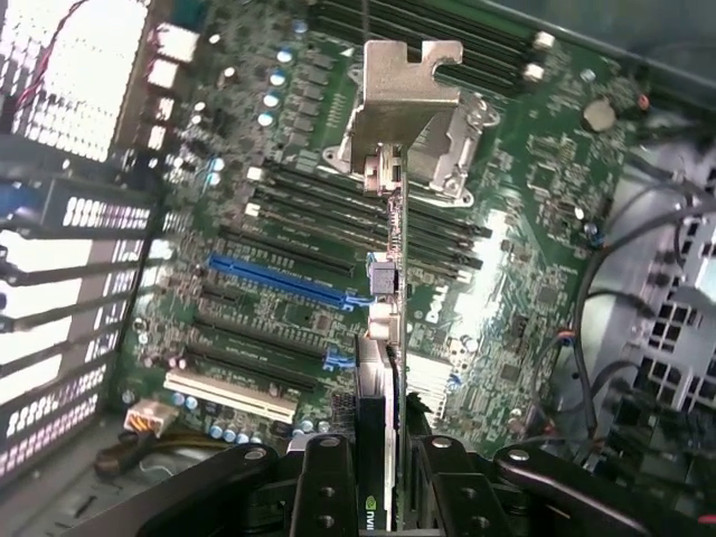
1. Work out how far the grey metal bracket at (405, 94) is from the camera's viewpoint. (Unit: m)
That's 0.106 meters.
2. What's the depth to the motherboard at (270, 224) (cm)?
Estimated at 28.6 centimeters.
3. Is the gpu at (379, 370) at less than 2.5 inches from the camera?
No
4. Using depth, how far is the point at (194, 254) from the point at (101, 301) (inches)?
Just about 2.4 inches.
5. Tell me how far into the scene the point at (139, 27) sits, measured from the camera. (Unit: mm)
It's roughly 237 millimeters from the lens.
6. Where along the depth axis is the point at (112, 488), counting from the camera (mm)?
231 millimeters.
